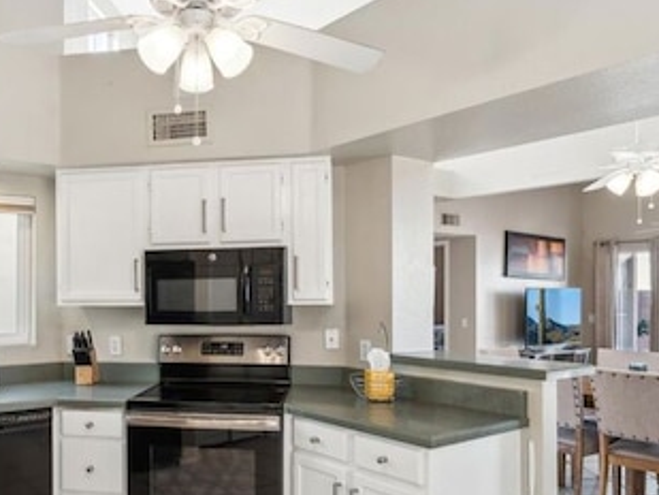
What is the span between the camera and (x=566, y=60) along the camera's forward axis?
235cm

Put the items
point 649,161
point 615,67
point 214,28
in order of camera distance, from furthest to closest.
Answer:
1. point 649,161
2. point 615,67
3. point 214,28

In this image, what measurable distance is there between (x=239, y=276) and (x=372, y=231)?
31.8 inches

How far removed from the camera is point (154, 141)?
3.28m

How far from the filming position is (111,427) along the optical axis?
2.80 meters

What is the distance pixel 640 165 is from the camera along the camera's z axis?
519 centimetres

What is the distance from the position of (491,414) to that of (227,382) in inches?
55.7

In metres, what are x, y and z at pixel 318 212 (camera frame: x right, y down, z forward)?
(-0.08, -0.18, 3.24)

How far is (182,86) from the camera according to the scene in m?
2.05

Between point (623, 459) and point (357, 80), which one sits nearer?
point (357, 80)

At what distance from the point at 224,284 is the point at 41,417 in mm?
1161

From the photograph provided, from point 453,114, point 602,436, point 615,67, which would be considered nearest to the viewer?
point 615,67

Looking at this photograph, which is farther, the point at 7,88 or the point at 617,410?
the point at 617,410

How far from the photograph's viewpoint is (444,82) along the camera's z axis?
2715mm

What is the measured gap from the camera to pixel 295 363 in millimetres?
3493

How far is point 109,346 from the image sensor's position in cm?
345

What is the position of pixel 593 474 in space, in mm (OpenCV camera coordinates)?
(2091, 1875, 5275)

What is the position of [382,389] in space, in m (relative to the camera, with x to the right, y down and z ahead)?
(0.24, 0.70, 3.01)

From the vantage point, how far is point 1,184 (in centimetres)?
332

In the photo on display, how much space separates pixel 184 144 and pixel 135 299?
2.97ft

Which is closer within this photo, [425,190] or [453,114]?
[453,114]

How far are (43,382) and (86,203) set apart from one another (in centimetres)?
111

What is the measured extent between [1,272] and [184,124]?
1.44 m
